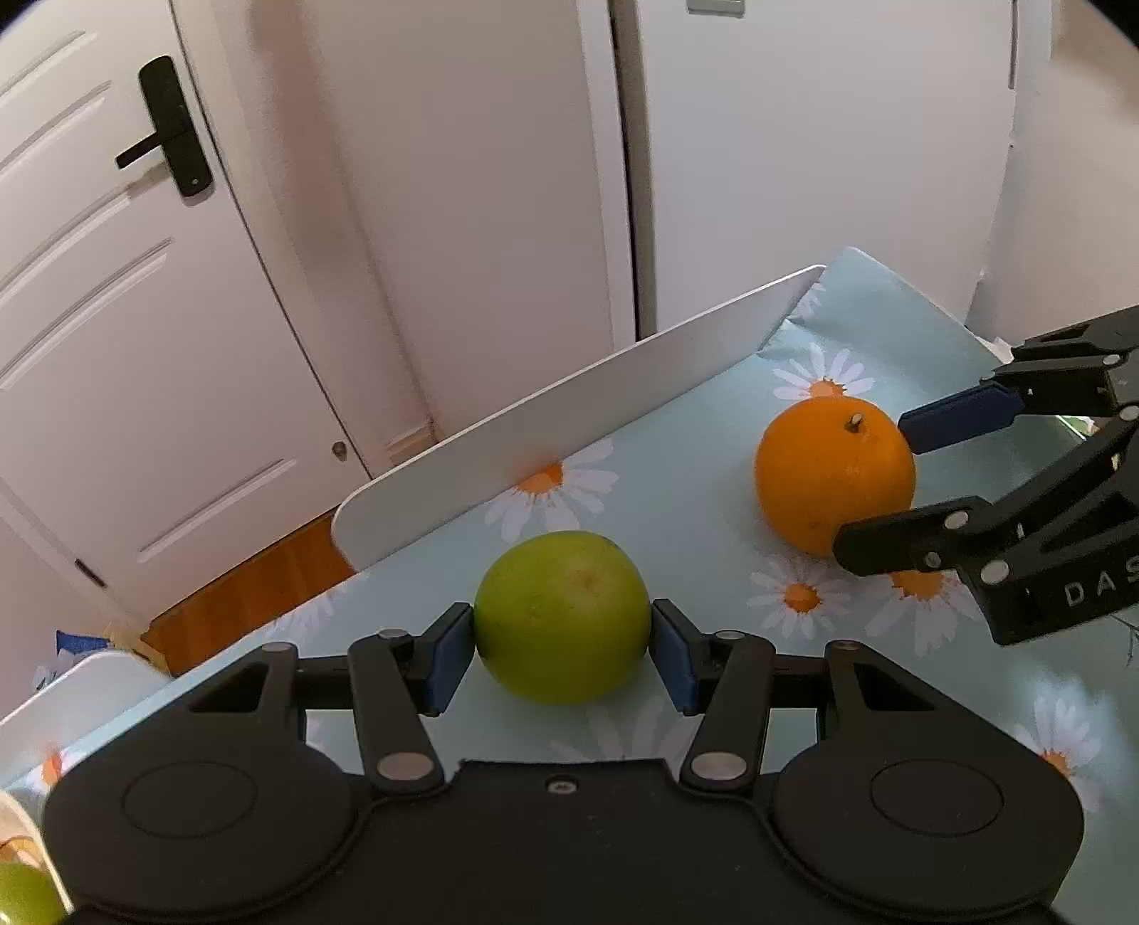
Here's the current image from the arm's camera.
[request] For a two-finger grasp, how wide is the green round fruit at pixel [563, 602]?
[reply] Width-wise, the green round fruit at pixel [563, 602] comes in at 0.045 metres.
